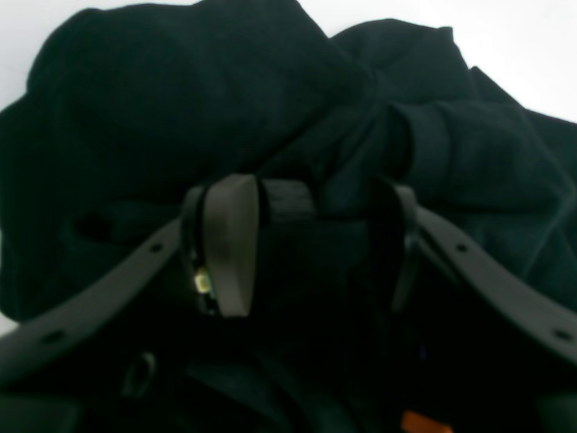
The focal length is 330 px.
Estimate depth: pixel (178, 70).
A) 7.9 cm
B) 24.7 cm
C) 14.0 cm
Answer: C)
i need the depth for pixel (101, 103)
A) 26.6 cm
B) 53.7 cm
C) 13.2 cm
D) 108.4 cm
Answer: C)
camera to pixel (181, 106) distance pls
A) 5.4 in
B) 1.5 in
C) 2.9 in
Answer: A)
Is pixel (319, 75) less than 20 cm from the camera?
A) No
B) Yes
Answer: B)
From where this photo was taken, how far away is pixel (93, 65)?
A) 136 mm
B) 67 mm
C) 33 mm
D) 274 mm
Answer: A)
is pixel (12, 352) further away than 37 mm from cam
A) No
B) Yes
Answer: B)
